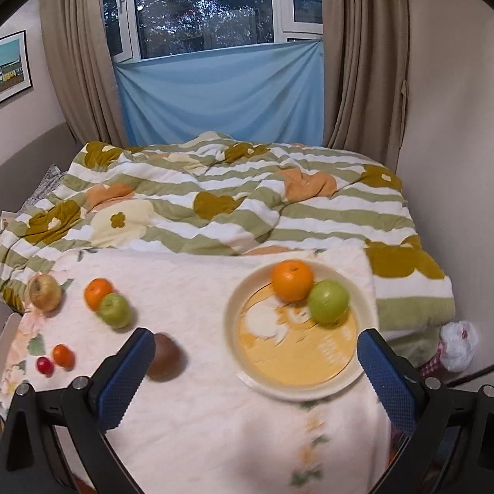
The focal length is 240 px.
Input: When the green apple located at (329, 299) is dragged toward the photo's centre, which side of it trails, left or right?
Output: right
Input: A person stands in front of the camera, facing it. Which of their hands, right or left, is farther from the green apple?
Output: right
